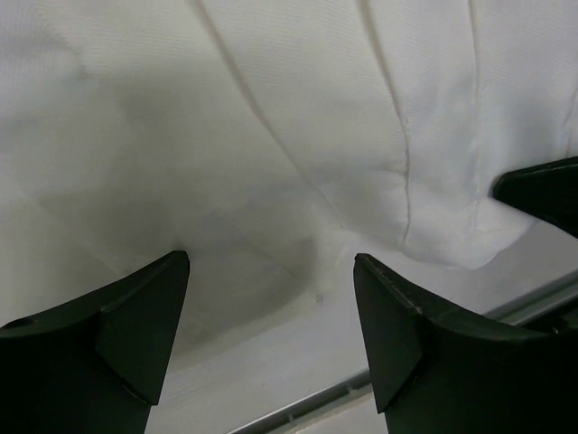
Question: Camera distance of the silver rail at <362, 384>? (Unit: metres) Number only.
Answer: 0.30

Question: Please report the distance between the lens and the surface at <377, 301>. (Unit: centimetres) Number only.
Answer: 11

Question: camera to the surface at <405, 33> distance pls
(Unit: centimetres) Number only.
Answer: 15

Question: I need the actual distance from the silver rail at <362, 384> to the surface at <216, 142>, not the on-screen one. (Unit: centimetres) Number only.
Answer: 25

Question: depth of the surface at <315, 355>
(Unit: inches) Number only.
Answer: 10

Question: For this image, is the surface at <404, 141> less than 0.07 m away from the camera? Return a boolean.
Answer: False

